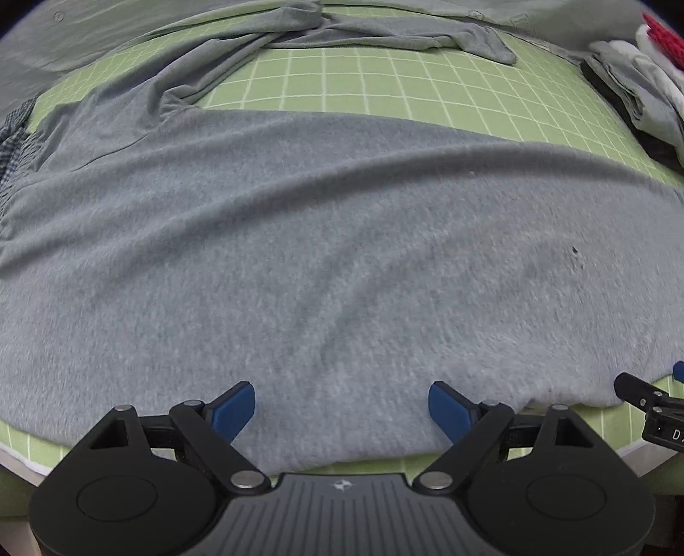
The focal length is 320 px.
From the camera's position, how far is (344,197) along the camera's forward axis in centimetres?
20.4

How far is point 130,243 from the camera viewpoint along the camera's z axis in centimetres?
18.6

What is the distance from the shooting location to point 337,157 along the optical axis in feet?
0.707

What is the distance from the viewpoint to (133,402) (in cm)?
15.3

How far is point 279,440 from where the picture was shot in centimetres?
15.2

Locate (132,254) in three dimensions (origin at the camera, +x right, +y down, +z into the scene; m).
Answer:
(-0.145, -0.037, 0.184)

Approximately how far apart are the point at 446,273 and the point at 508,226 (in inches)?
2.97

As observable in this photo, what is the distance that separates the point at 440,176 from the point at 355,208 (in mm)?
76

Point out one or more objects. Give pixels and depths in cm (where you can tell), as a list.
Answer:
- checked cloth (13,136)
- green grid mat (384,90): 26.8 cm
- grey long-sleeved garment (324,239): 19.3 cm

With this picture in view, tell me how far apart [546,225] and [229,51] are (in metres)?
0.389

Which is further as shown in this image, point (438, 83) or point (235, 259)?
point (438, 83)

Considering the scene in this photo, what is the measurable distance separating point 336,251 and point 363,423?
0.332 ft

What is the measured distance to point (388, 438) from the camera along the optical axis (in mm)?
153

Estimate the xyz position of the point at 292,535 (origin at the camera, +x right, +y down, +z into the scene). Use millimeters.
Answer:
(-8, 39, 44)

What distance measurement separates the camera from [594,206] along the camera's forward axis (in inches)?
9.18

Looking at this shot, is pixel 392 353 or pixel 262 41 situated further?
pixel 262 41

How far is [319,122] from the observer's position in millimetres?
225

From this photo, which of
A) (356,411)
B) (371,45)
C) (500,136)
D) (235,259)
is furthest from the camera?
(371,45)
